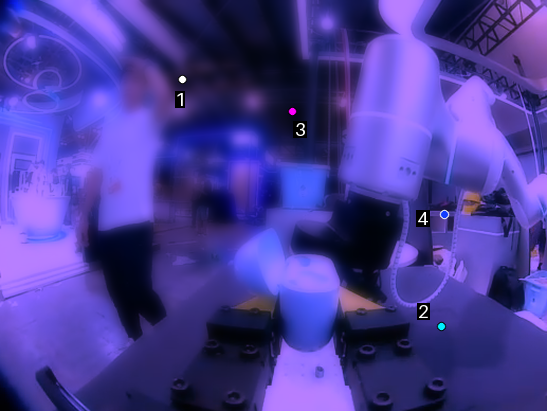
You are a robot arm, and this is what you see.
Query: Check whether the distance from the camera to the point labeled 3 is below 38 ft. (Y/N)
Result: Y
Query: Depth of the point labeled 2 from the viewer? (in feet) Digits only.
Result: 0.8
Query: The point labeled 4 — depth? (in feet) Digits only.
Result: 6.8
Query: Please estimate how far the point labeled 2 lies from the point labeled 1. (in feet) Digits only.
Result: 25.5
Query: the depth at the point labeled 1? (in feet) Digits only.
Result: 19.4
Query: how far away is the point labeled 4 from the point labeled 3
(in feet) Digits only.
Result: 17.0
